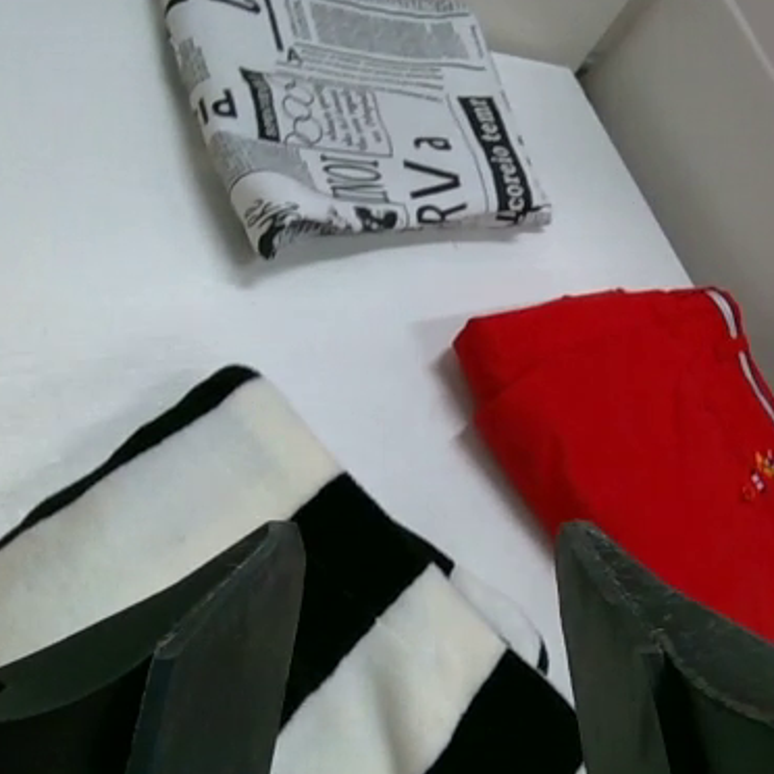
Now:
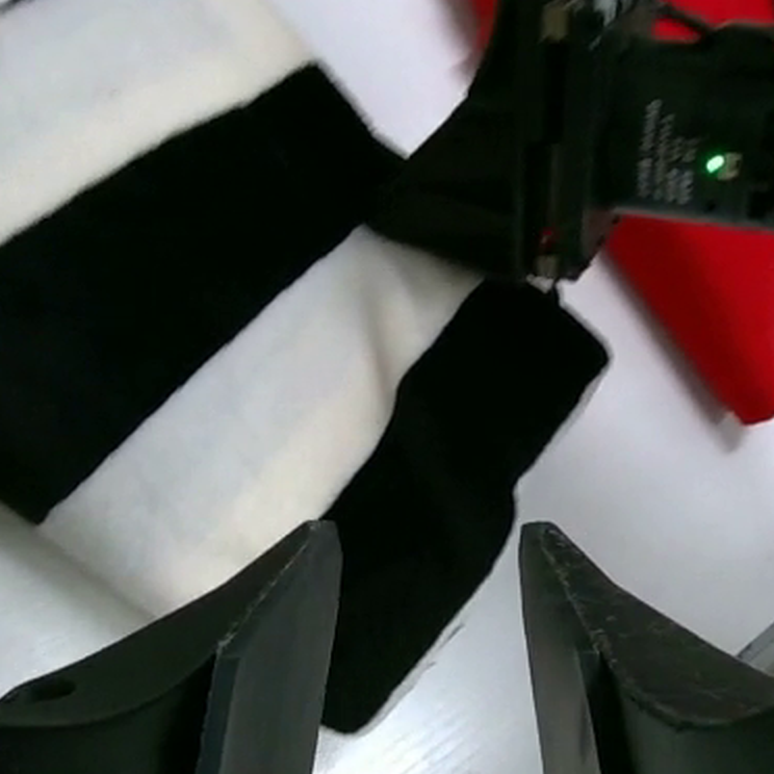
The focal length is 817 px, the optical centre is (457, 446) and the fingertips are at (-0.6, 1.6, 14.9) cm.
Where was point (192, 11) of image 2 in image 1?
[249, 452]
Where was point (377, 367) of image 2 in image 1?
[395, 765]
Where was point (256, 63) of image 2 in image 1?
[298, 484]
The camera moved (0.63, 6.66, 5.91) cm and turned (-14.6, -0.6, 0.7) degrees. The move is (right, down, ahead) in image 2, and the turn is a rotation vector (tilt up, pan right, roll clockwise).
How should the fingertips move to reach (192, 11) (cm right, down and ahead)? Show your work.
In image 1: (249, 452)
Lens distortion: small
Corrected for the turn = (249, 452) rotated by (14.6, 0.6, -0.7) degrees = (251, 242)
Disparity in y = 242 - 11 = 231 px
Pixels from centre = 242 - 446 = -204 px
Depth = (focal length * move down - pixels from centre * move ahead) / disparity = (817 * 6.66 - (-204) * 5.91) / 231 = (5441.22 - (-1205.64)) / 231 = 6646.86 / 231 = 28.8 cm
Right of the camera ≈ -9.5 cm
Down from the camera ≈ -15.5 cm
Offset = (right, down, depth) - fingertips = (-9.5, -15.5, 28.8) - (-0.6, 1.6, 14.9) = (-8.9, -17.1, 13.9) cm
Is that point where the fingertips would close? no
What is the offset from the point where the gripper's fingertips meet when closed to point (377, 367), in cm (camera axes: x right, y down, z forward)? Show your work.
In image 1: (395, 765)
Lens distortion: small
Corrected for the turn = (395, 765) rotated by (14.6, 0.6, -0.7) degrees = (410, 543)
Disparity in y = 543 - 367 = 176 px
Pixels from centre = 543 - 446 = 97 px
Depth = (focal length * move down - pixels from centre * move ahead) / disparity = (817 * 6.66 - 97 * 5.91) / 176 = (5441.22 - 573.27) / 176 = 4867.95 / 176 = 27.7 cm
Right of the camera = (x - centre x) * depth / focal length = (377 - 457) * 27.7 / 817 = -2.7 cm
Down from the camera = (y - centre y) * depth / focal length = (367 - 446) * 27.7 / 817 = -2.7 cm
Offset = (right, down, depth) - fingertips = (-2.7, -2.7, 27.7) - (-0.6, 1.6, 14.9) = (-2.1, -4.3, 12.8) cm
Is that point where the fingertips would close? no
